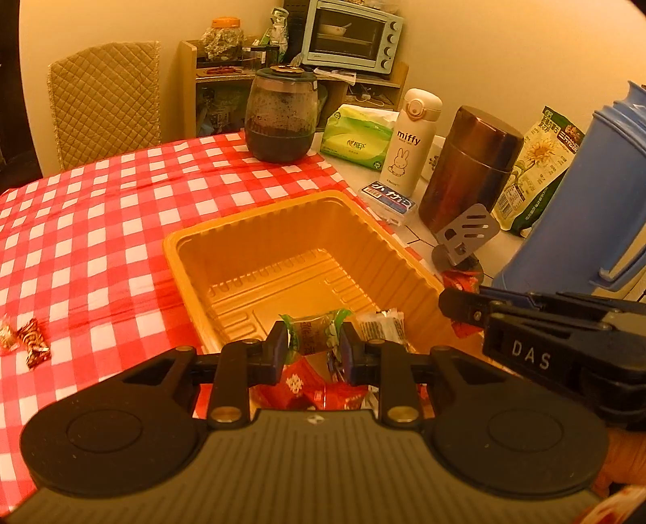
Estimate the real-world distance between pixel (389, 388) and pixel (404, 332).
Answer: ~244 mm.
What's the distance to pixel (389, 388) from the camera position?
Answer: ~71 mm.
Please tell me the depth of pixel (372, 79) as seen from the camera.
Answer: ~1108 mm.
